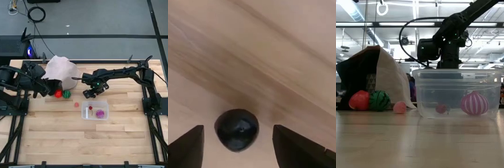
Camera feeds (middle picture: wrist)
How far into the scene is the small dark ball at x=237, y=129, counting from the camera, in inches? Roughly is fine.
~4 inches
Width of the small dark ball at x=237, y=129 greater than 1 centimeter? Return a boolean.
true
